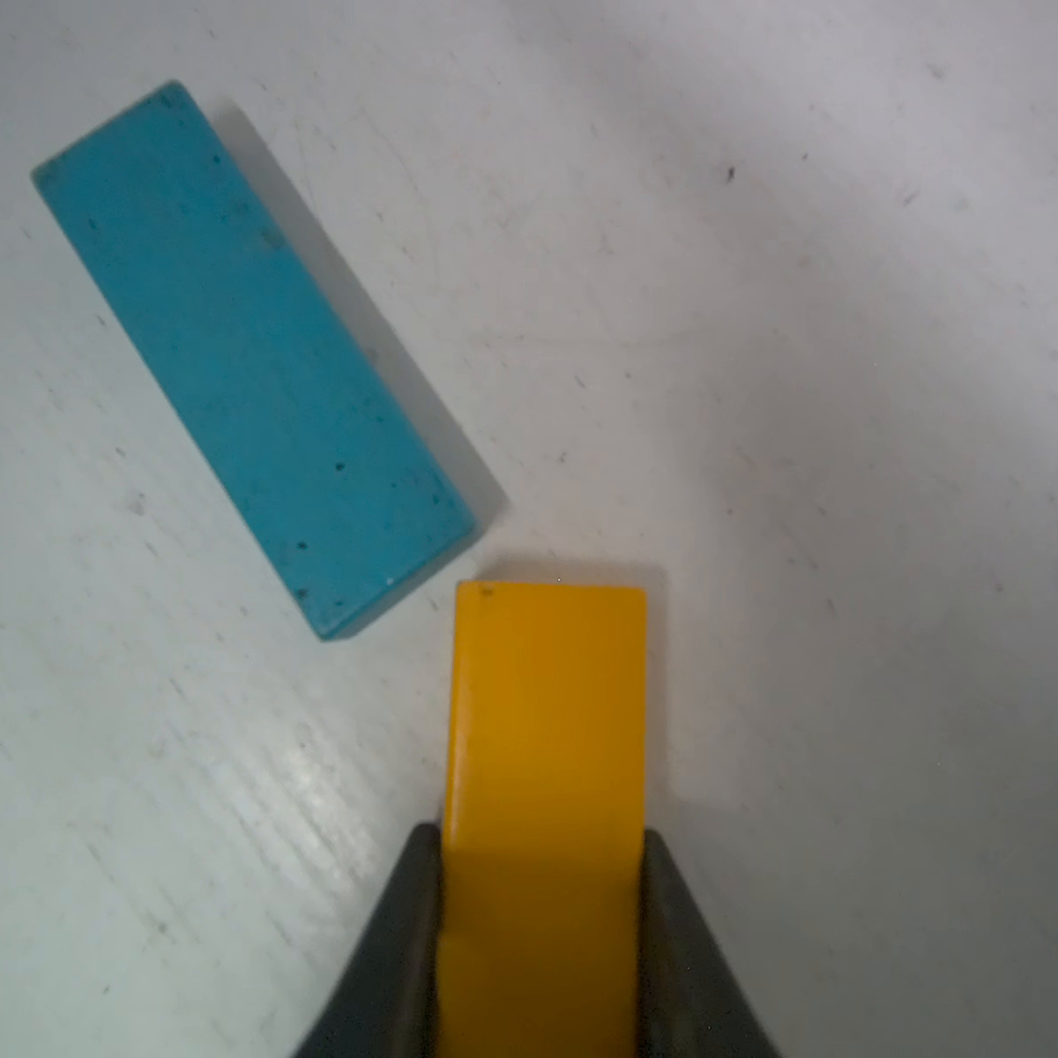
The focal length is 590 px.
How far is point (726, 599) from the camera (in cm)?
10.2
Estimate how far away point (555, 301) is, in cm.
10.7
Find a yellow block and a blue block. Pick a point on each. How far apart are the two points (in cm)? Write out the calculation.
Yellow block: at (551, 644), depth ≈ 8.7 cm
Blue block: at (345, 497), depth ≈ 9.2 cm
Gap in the image plane ≈ 3.8 cm
Depth gap = 9.2 - 8.7 = 0.5 cm
Straight-line distance = √(gap in the image plane² + depth gap²) = √(3.8² + 0.5²) = 3.8 cm
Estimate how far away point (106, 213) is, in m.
0.094
